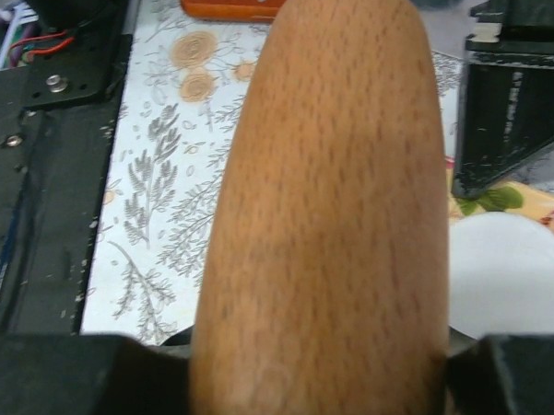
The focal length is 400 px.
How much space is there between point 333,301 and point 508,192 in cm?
19.8

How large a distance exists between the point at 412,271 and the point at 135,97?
316 millimetres

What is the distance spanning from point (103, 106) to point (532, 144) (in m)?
0.30

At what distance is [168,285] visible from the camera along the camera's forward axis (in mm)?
247

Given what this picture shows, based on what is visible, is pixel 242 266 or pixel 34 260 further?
pixel 34 260

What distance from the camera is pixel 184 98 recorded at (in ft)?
1.01

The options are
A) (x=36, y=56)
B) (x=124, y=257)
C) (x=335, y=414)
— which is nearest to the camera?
(x=335, y=414)

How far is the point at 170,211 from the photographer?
0.883 ft

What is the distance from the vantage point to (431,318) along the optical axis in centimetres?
5.0

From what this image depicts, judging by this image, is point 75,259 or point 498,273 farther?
point 75,259

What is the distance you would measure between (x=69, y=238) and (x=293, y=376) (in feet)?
0.90

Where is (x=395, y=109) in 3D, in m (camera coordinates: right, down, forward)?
(0.016, -0.014, 0.054)

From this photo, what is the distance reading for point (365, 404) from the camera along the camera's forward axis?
0.04m

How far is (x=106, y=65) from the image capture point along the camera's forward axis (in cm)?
33.3

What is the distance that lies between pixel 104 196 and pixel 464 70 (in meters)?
0.24

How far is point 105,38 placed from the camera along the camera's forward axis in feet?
1.14

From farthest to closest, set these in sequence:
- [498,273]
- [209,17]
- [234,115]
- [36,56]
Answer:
[36,56], [209,17], [234,115], [498,273]

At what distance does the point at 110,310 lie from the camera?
250mm

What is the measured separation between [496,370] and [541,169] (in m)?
0.23

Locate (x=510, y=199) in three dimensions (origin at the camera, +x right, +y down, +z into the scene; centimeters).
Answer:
(12.6, -0.5, 20.2)

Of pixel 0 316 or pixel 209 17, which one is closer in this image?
pixel 0 316

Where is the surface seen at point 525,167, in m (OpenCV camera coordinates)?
(0.146, -0.023, 0.218)

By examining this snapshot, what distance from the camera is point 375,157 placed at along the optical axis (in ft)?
0.17
